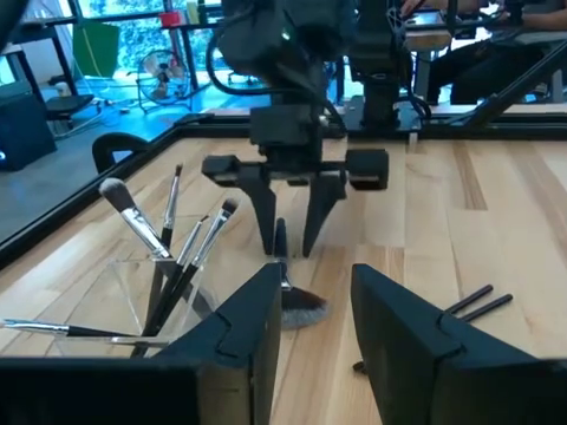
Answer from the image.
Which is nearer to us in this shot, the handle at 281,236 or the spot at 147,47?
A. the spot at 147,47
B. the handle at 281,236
B
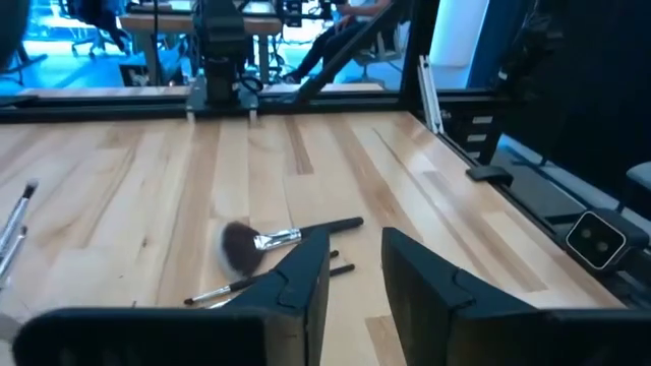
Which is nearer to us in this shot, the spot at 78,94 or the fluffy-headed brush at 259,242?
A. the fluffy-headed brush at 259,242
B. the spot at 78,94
A
